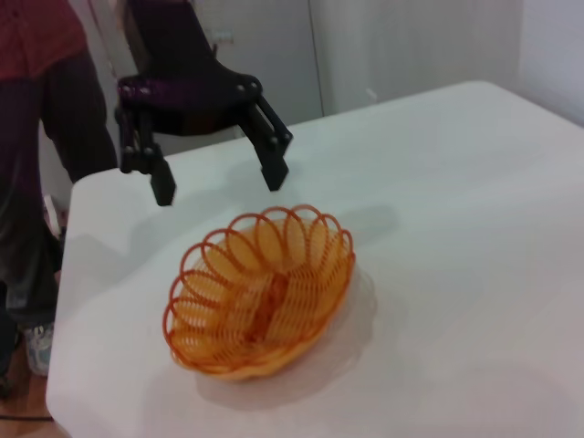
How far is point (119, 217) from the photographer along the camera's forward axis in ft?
1.733

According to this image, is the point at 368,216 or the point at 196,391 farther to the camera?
the point at 368,216

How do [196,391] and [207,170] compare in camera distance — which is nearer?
[196,391]

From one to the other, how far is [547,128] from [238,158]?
32.5 cm

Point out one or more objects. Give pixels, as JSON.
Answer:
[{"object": "person", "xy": [33, 137]}]

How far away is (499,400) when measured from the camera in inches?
12.49

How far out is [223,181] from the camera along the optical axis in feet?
1.848

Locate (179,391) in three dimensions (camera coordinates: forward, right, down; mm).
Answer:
(350, -75, 107)

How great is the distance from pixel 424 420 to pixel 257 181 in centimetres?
30.7

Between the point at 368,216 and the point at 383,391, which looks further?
the point at 368,216

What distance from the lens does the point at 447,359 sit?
1.128 feet

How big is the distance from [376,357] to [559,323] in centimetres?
12.0

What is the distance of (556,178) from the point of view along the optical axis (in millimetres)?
496

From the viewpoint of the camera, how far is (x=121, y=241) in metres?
0.496

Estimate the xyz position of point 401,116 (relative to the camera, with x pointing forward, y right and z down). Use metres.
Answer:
(0.640, 0.119, -0.121)

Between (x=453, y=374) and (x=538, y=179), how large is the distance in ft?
0.798

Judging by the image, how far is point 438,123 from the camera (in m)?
0.613

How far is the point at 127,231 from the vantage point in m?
0.508
